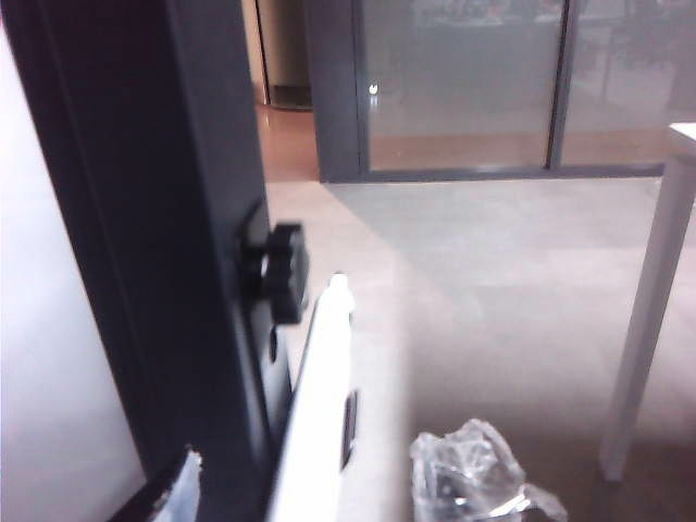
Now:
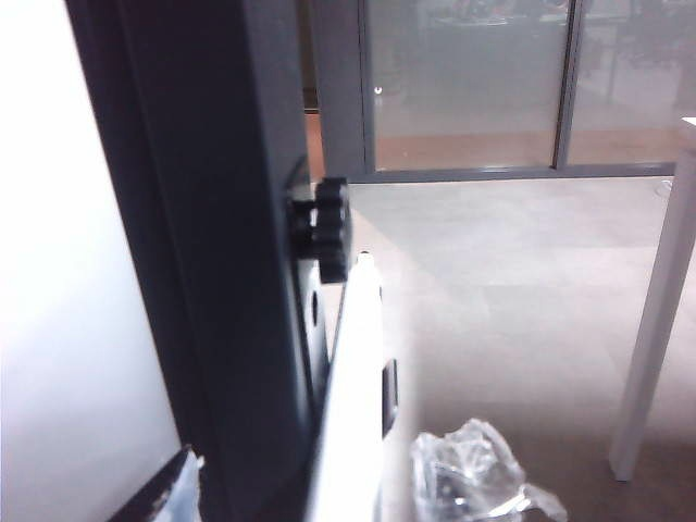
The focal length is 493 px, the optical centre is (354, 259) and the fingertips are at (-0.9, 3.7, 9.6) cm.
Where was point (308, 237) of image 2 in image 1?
[258, 284]
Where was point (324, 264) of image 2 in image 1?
[276, 308]
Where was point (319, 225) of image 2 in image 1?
[268, 274]
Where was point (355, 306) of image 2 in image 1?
[323, 332]
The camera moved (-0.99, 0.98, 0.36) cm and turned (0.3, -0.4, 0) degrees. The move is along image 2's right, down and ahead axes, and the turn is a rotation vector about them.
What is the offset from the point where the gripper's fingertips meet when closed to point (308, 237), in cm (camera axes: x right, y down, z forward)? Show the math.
Same point in image 1: (258, 284)
Lens distortion: small
Without the rotation = (258, 284) rotated by (-0.3, 0.4, 0) degrees = (262, 287)
Parallax in y = 287 − 237 = 50 px
Pixels from centre = 287 − 259 = 28 px
Depth = (focal length × move down − pixels from centre × move ahead) ÷ parallax = (493 × 0.98 − 28 × 0.36) ÷ 50 = (483.14 − 10.08) ÷ 50 = 473.06 ÷ 50 = 9.5 cm
Right of the camera = (x − centre x) × depth ÷ focal length = (308 − 354) × 9.5 ÷ 493 = -0.9 cm
Down from the camera = (y − centre y) × depth ÷ focal length = (237 − 259) × 9.5 ÷ 493 = -0.4 cm
Offset = (right, down, depth) − fingertips = (-0.9, -0.4, 9.5) − (-0.9, 3.7, 9.6) = (0.0, -4.1, -0.1) cm
Would the fingertips close on that exact spot? no
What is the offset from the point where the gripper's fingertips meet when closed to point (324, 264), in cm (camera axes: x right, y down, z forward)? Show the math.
Same point in image 1: (276, 308)
Lens distortion: small
Without the rotation = (276, 308) rotated by (-0.3, 0.4, 0) degrees = (279, 311)
Parallax in y = 311 − 264 = 47 px
Pixels from centre = 311 − 259 = 52 px
Depth = (focal length × move down − pixels from centre × move ahead) ÷ parallax = (493 × 0.98 − 52 × 0.36) ÷ 47 = (483.14 − 18.72) ÷ 47 = 464.42 ÷ 47 = 9.9 cm
Right of the camera = (x − centre x) × depth ÷ focal length = (324 − 354) × 9.9 ÷ 493 = -0.6 cm
Down from the camera = (y − centre y) × depth ÷ focal length = (264 − 259) × 9.9 ÷ 493 = 0.1 cm
Offset = (right, down, depth) − fingertips = (-0.6, 0.1, 9.9) − (-0.9, 3.7, 9.6) = (0.3, -3.6, 0.3) cm
Would the fingertips close on that exact spot? no
